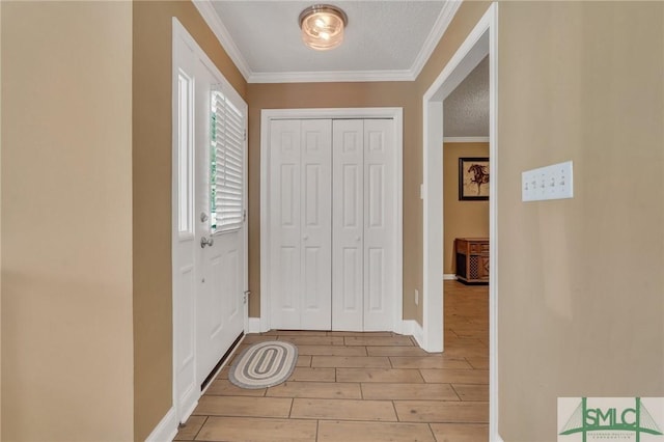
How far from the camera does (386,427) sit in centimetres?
159

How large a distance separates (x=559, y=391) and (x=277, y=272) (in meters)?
2.29

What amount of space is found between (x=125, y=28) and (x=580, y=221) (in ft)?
5.95

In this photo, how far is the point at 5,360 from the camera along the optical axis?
128 cm

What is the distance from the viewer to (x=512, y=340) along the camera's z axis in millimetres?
1286

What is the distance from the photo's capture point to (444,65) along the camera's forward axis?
2080 mm

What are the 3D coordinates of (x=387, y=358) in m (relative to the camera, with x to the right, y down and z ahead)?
(0.44, 1.08, 2.36)

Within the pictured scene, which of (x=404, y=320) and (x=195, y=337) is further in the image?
(x=404, y=320)

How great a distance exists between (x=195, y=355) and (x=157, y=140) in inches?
49.2

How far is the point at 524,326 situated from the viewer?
1207 mm

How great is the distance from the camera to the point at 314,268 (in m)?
2.91

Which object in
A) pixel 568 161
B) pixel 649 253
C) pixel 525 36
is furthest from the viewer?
pixel 525 36

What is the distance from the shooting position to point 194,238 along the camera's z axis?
177 centimetres

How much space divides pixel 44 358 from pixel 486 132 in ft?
18.9

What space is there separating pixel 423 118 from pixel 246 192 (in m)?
1.71

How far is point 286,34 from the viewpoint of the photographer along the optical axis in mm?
2186

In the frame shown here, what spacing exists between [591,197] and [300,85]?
2.53 m

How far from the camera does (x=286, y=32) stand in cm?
216

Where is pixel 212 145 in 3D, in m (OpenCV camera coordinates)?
(-0.80, -0.50, 2.00)

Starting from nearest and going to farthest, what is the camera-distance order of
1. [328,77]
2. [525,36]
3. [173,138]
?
1. [525,36]
2. [173,138]
3. [328,77]

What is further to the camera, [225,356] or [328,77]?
[328,77]

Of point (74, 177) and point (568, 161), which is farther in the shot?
point (74, 177)

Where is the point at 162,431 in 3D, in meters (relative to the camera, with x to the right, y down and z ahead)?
(-0.80, 0.99, 1.42)
